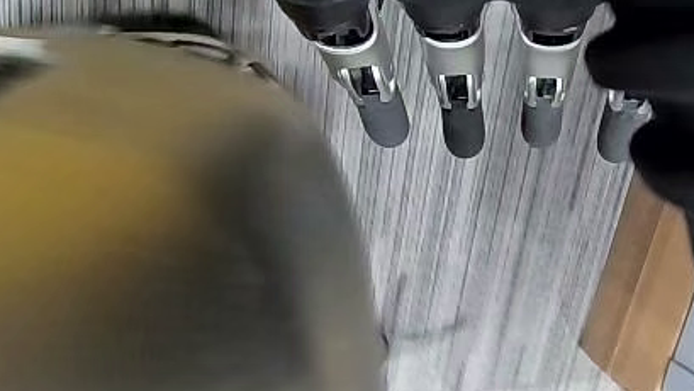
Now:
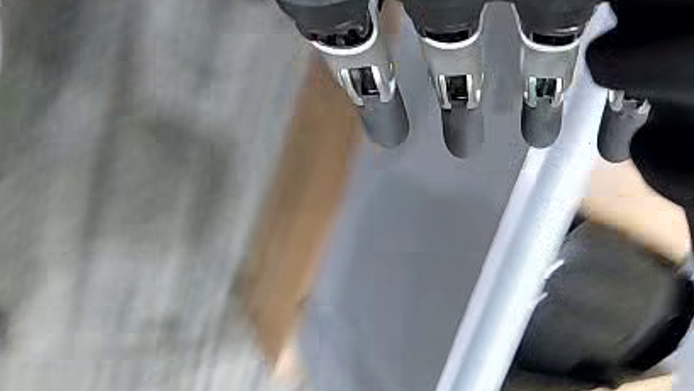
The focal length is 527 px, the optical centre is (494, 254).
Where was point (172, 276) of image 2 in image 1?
[555, 335]
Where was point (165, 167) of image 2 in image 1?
[562, 260]
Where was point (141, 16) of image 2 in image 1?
[564, 163]
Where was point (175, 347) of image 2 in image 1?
[550, 386]
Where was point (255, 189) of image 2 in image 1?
[611, 268]
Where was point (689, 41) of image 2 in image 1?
on the gripper
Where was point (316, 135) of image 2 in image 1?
[670, 228]
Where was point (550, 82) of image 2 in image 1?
on the gripper
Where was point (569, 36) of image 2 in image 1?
on the gripper
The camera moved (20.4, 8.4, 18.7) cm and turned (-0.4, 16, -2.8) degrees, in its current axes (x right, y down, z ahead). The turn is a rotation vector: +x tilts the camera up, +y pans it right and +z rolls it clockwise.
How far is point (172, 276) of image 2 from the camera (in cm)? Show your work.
Same point in image 1: (555, 335)
Lens distortion: small
With the camera's turn undone = (555, 335) rotated by (0.4, -16, 2.8) degrees = (403, 331)
Shift in x = 403 - 172 = 231 px
Pixels from centre = 403 - 494 = -91 px
Depth = (focal length × move right - pixels from centre × move ahead) / shift = (527 × 20.4 - (-91) × 18.7) / 231 = (10750.8 - (-1701.7)) / 231 = 12452.5 / 231 = 53.9 cm
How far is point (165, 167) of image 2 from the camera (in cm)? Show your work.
Same point in image 1: (562, 260)
Lens distortion: small
With the camera's turn undone = (562, 260) rotated by (0.4, -16, 2.8) degrees = (414, 256)
Shift in x = 414 - 165 = 249 px
Pixels from centre = 414 - 494 = -80 px
Depth = (focal length × move right - pixels from centre × move ahead) / shift = (527 × 20.4 - (-80) × 18.7) / 249 = (10750.8 - (-1496)) / 249 = 12246.8 / 249 = 49.2 cm
